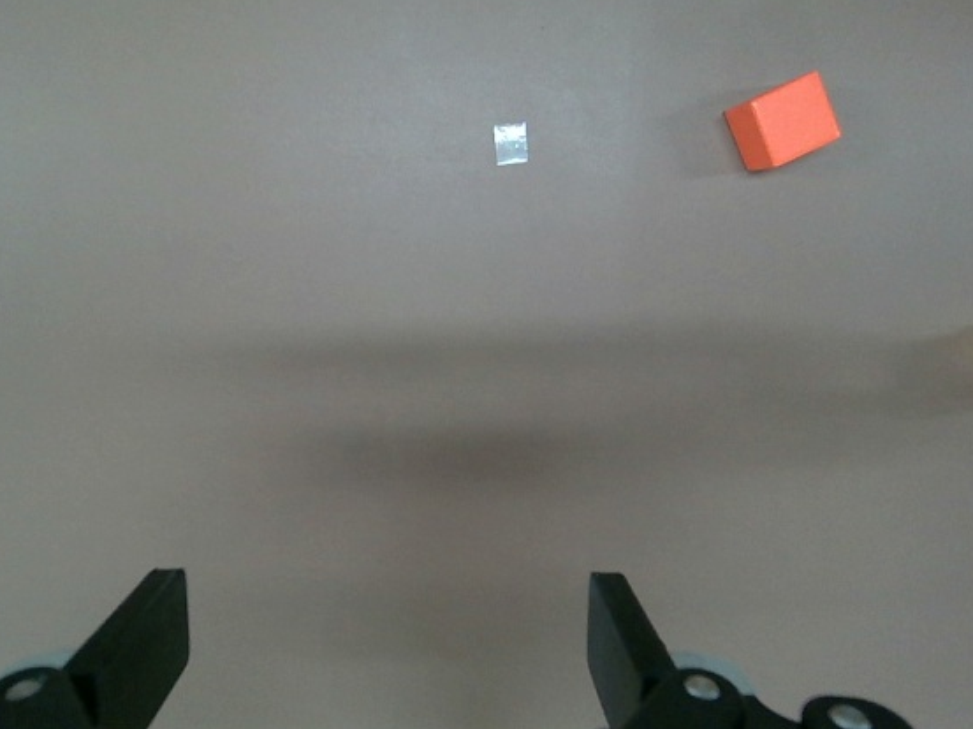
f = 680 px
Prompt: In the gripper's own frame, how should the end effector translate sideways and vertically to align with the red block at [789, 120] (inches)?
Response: 10.0 inches to the right and 7.0 inches up

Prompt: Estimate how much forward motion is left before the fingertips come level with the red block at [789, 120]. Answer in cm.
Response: 31.9 centimetres

